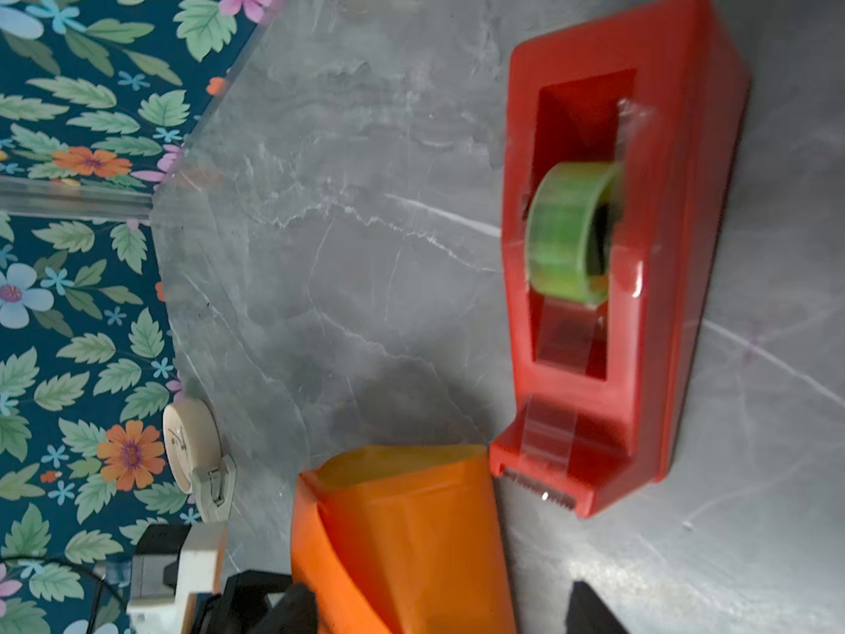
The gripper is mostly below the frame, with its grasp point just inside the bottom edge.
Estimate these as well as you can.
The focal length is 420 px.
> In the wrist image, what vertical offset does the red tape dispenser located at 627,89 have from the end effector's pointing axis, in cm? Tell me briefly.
10.1 cm up.
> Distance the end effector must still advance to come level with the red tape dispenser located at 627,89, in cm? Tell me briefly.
8.3 cm along the approach axis.
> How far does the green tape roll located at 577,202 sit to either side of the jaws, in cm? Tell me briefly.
Approximately 4.4 cm right.
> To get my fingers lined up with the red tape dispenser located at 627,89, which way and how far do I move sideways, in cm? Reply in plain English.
5.8 cm right to line up with the red tape dispenser located at 627,89.
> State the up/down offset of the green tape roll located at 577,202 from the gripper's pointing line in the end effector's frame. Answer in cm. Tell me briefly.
7.3 cm up in the wrist view.
